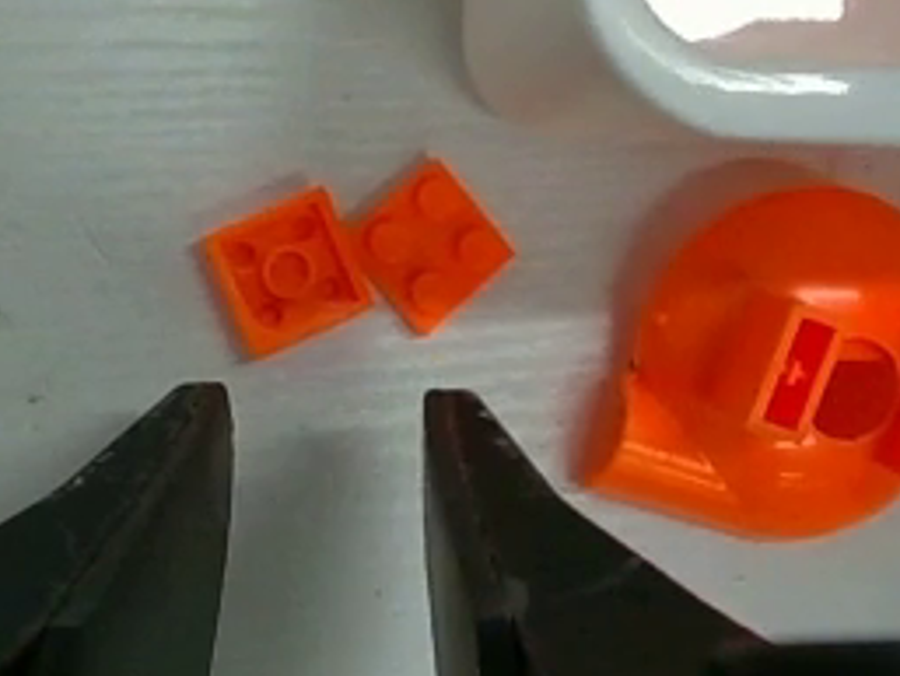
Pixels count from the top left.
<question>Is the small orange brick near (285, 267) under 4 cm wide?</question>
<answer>Yep</answer>
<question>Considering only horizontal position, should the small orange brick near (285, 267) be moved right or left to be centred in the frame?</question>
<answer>Right</answer>
